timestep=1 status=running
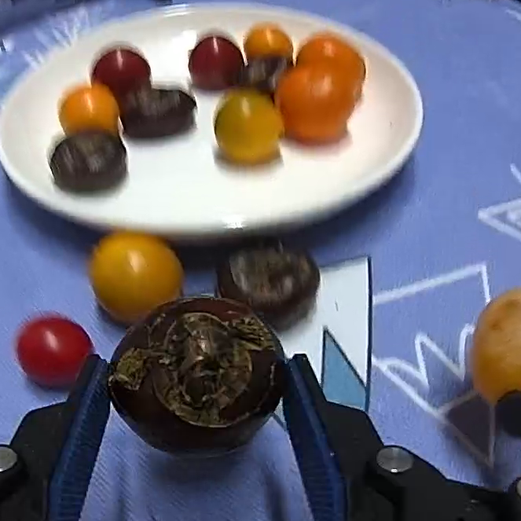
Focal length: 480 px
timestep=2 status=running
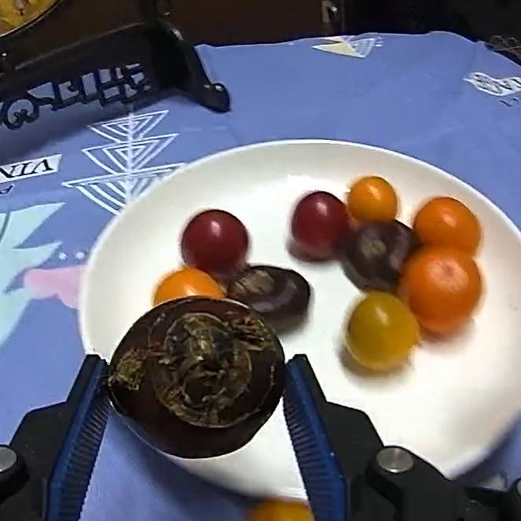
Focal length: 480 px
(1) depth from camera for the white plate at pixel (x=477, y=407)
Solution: Around 188 mm.
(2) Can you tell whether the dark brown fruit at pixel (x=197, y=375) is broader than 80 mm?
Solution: No.
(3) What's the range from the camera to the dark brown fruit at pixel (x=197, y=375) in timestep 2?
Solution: Around 104 mm.
